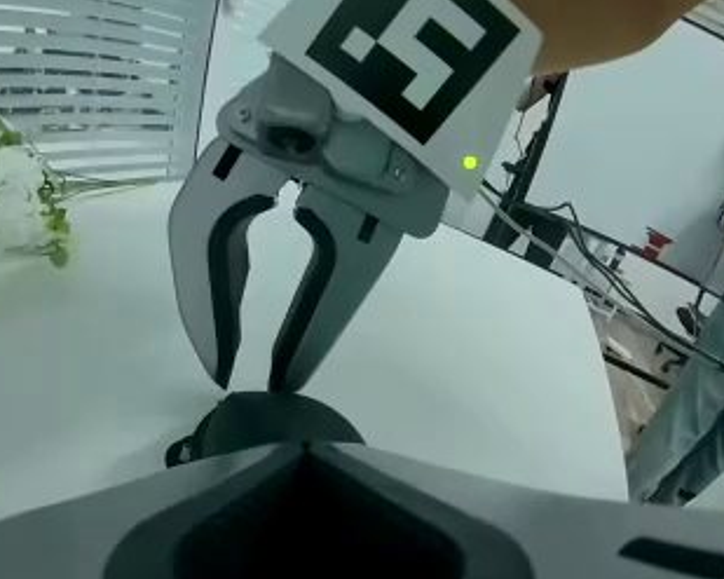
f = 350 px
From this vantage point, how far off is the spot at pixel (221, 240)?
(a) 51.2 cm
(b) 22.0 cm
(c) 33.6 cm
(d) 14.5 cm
d
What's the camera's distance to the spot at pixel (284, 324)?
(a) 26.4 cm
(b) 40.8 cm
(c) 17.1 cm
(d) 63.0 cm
c
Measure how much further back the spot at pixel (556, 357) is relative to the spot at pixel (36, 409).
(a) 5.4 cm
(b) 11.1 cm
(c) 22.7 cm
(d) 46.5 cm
c
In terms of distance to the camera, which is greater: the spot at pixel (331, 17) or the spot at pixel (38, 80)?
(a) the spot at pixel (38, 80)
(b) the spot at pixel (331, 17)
a
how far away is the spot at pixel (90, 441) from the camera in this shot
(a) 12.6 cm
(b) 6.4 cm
a
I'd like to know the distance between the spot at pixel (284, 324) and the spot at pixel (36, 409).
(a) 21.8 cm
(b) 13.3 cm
b
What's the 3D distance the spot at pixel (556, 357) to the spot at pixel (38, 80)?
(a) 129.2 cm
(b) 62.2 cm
b
